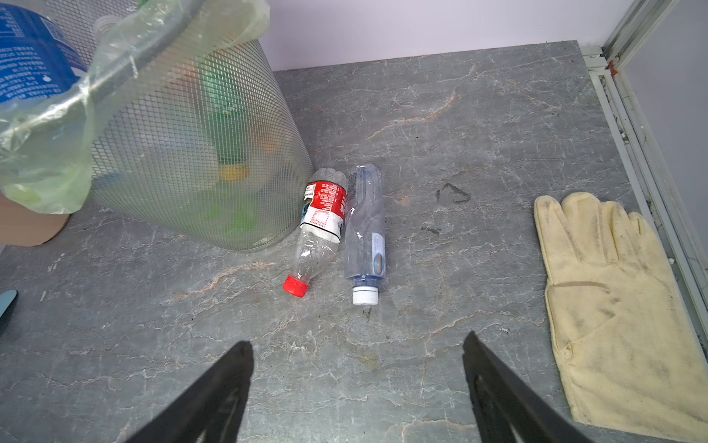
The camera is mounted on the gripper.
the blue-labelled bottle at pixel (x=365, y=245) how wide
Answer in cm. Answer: 5.3 centimetres.
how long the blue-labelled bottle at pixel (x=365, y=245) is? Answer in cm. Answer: 18.1 centimetres.
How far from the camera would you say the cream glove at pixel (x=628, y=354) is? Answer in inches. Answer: 10.5 inches.
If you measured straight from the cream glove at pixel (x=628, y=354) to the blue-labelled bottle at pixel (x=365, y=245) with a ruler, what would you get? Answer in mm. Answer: 303 millimetres.
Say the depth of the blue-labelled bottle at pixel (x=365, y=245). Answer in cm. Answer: 32.0 centimetres.
